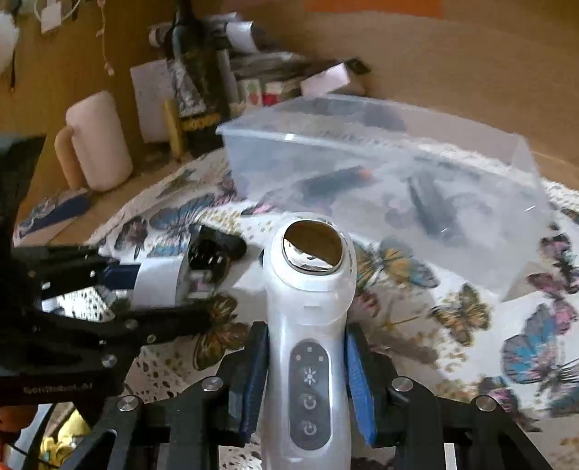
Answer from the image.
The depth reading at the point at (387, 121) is three hundred four millimetres.
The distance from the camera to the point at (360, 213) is one hundred ninety-seven millimetres.
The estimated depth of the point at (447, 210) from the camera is one hundred fifty millimetres.
